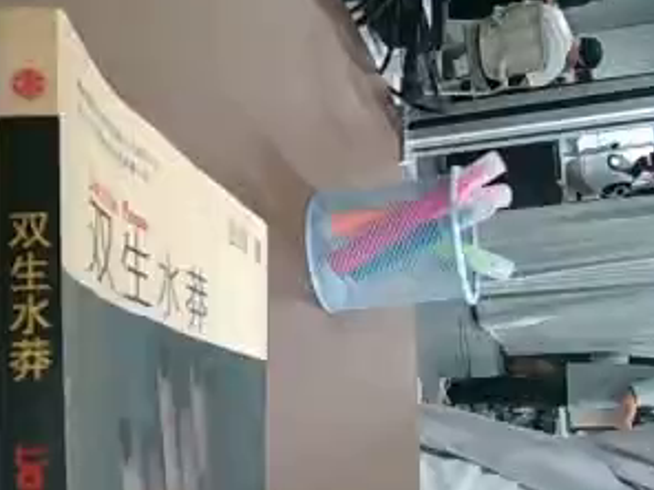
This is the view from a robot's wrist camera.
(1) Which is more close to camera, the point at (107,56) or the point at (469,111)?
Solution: The point at (107,56)
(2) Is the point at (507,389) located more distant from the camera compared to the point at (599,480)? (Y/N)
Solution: Y
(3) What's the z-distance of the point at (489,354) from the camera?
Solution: 6430 millimeters
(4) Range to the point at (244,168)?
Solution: 458 millimeters
